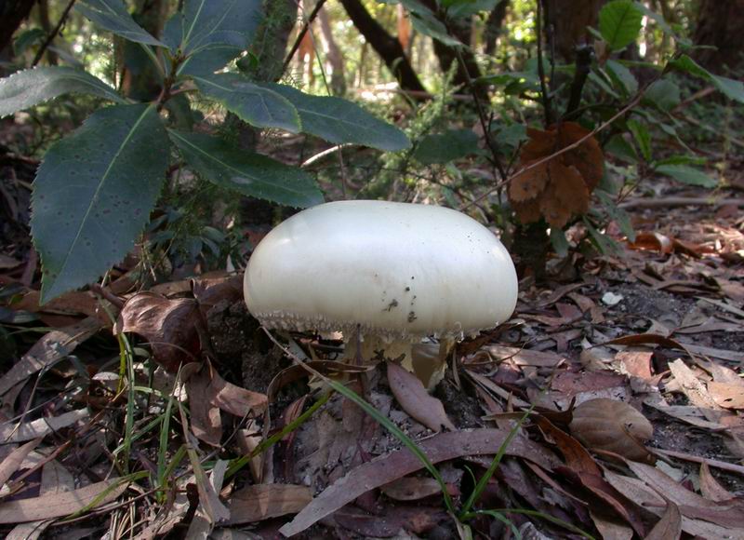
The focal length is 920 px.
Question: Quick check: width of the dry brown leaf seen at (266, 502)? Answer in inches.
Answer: Around 0.5 inches, I'd say.

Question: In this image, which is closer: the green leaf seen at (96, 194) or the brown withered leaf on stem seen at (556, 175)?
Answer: That's the green leaf.

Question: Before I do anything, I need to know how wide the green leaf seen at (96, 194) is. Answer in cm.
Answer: I'd put it at 4.9 centimetres.

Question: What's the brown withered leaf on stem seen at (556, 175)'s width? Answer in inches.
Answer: Close to 2.6 inches.

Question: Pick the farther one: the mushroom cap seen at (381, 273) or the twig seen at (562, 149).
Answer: It would be the twig.

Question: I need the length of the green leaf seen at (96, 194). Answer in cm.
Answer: Somewhere around 9.3 centimetres.

